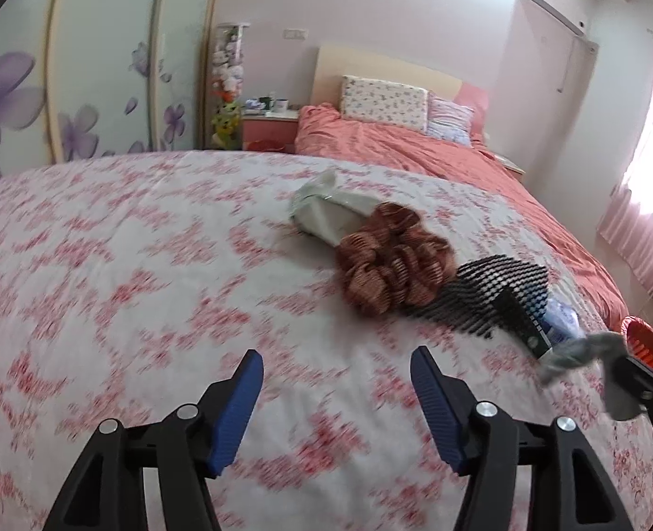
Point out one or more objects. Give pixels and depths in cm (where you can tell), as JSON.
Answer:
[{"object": "dark tube", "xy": [521, 320], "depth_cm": 20.0}, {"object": "bedspread", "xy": [127, 280], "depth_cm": 18.7}, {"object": "nightstand", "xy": [269, 127], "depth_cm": 185.6}, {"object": "brown checked scrunchie", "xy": [394, 268], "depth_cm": 19.1}, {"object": "black mesh cloth", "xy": [491, 289]}, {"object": "pale wrapper", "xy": [323, 211], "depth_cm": 24.4}]

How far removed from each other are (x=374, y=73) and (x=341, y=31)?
447mm

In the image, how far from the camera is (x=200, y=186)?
313 mm

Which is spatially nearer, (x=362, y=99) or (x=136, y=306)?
(x=136, y=306)

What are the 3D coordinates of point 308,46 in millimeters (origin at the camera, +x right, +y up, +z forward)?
(-159, 1703, 1785)

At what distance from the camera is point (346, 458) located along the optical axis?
0.122 m

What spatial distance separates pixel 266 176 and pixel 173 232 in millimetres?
155

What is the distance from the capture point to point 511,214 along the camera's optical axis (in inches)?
16.23

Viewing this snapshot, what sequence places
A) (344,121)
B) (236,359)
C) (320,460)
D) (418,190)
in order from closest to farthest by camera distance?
(320,460)
(236,359)
(418,190)
(344,121)

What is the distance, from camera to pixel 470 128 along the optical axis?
2.093 m

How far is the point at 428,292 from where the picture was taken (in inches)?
7.22

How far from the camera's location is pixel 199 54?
1.610 meters

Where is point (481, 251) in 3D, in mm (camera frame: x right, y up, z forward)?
(175, 18, 296)

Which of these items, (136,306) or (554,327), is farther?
(554,327)

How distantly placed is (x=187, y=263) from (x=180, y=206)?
97mm

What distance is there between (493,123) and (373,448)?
2976 millimetres

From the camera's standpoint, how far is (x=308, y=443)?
0.126 metres

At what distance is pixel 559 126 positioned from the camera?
2113 mm
